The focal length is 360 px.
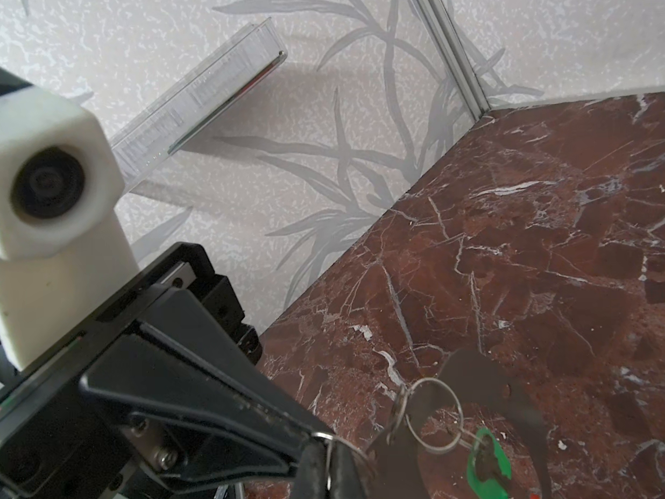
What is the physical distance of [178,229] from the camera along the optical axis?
26.76 inches

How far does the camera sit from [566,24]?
1.831 feet

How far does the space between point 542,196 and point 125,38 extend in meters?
0.67

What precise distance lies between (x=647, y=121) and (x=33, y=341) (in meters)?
0.61

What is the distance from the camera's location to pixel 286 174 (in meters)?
0.72

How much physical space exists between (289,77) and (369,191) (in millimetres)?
267

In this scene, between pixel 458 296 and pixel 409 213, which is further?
pixel 409 213

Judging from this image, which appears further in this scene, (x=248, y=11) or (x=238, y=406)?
(x=248, y=11)

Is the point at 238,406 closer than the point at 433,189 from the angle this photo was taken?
Yes

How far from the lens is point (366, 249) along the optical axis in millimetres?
668

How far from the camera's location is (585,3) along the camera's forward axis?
0.52 metres

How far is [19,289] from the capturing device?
0.353ft

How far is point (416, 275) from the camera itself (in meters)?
0.53

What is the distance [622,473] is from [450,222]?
1.205 feet

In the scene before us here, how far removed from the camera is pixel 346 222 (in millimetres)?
788

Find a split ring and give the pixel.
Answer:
(324, 436)

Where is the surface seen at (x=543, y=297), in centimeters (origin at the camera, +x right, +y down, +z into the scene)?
(21.3, 4.6, 37.3)

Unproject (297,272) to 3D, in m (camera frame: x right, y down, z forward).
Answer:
(-0.076, 0.047, 0.779)

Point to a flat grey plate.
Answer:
(479, 376)
